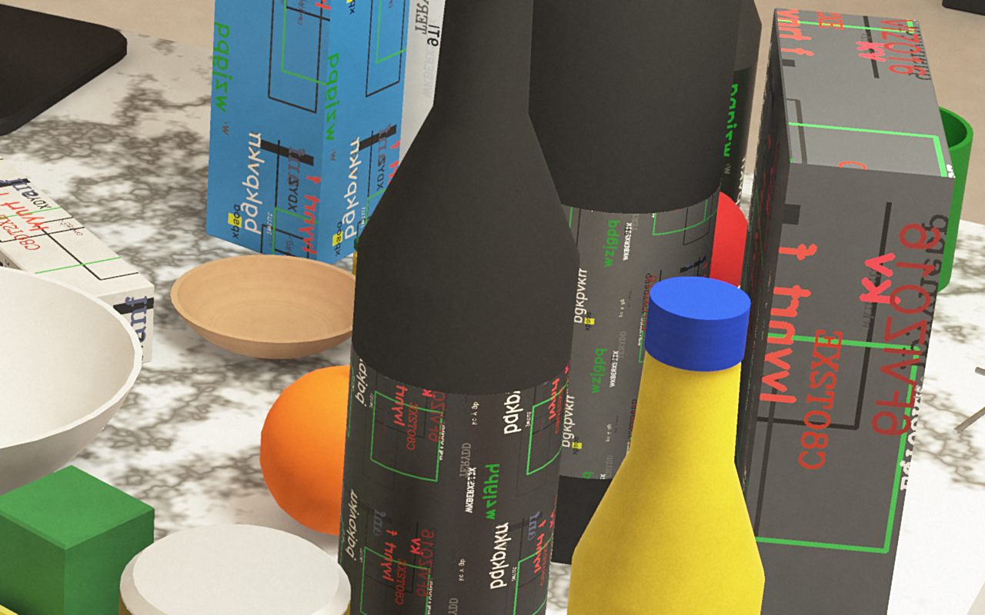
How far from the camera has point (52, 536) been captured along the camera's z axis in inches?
42.92

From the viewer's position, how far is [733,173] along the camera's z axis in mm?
1463

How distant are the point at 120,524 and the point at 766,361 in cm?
24.8

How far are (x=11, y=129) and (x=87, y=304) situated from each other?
0.313m

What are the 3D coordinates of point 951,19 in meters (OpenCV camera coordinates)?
(0.587, -0.368, 3.785)

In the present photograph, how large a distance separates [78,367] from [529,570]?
29.8 cm

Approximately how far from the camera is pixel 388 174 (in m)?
1.454

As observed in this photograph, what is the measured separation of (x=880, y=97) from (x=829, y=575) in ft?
0.602

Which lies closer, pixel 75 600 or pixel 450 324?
pixel 450 324

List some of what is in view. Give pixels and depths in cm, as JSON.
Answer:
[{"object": "box", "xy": [838, 304], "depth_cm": 108.3}]

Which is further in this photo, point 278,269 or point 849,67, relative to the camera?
point 278,269

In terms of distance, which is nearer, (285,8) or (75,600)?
(75,600)

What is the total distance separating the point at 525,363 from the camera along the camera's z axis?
991 mm

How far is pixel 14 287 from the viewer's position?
4.195 feet

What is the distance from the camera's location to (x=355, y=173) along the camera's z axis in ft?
4.685

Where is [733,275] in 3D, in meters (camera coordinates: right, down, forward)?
(0.114, -0.015, 1.395)

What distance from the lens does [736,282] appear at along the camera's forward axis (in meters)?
1.401

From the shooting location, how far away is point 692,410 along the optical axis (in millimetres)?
879
